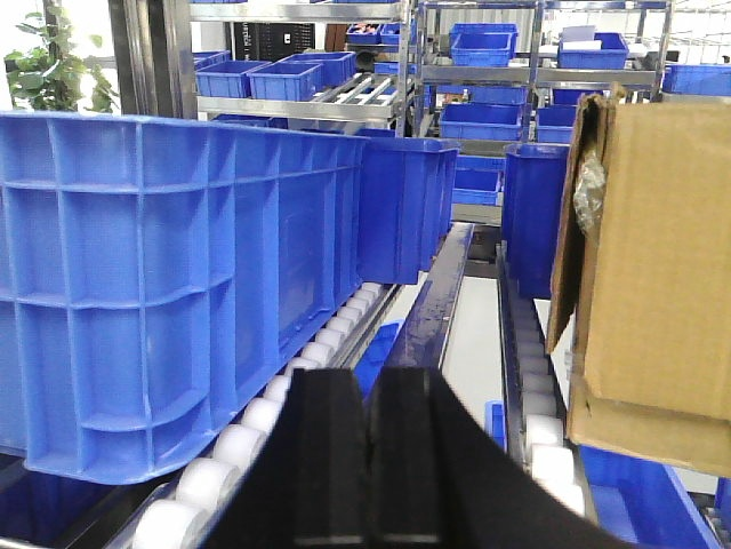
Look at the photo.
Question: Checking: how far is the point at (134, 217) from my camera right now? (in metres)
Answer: Looks like 0.242m.

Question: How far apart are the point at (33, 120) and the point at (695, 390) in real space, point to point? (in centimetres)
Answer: 33.5cm or so.

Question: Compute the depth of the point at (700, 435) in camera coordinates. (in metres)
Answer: I'd estimate 0.305m.

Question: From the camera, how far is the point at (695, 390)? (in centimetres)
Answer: Its depth is about 29.5cm.

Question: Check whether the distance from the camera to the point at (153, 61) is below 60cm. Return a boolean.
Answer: False

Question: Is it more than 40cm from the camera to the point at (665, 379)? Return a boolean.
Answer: False

